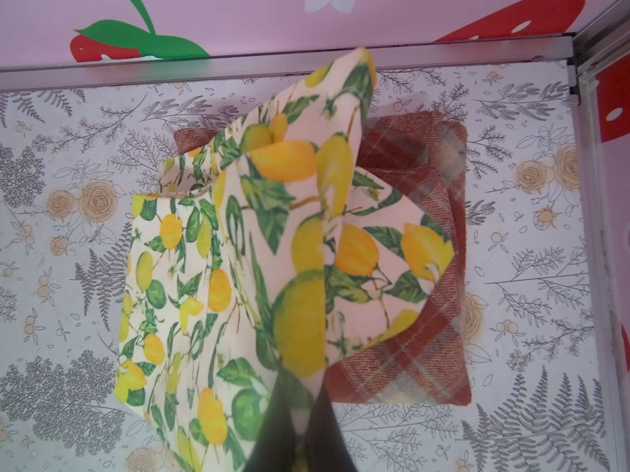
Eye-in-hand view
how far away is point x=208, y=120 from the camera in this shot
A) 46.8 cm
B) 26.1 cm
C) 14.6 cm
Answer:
B
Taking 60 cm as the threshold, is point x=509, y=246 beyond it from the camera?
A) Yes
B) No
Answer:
B
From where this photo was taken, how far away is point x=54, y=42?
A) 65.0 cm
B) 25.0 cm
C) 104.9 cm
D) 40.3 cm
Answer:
B
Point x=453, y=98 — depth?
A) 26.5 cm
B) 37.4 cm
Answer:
A
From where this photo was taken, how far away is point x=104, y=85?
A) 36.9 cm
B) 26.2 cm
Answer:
B
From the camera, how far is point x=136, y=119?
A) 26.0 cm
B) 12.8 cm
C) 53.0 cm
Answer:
A
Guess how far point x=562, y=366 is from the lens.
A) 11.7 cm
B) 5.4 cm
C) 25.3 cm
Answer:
C
